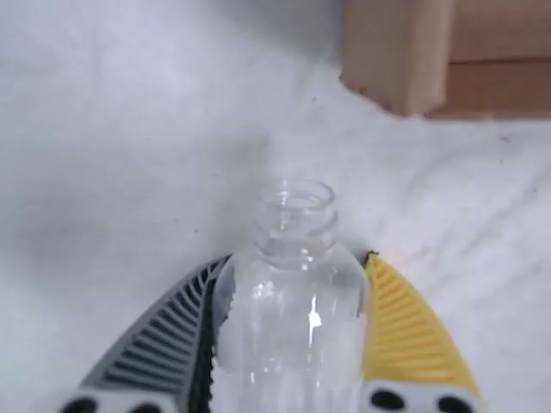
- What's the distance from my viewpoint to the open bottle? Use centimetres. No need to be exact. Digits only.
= 12
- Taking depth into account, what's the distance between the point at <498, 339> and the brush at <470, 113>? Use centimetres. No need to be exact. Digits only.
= not found
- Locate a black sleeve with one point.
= no black sleeve in view
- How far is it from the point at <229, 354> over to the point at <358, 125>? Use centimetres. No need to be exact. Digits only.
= 8
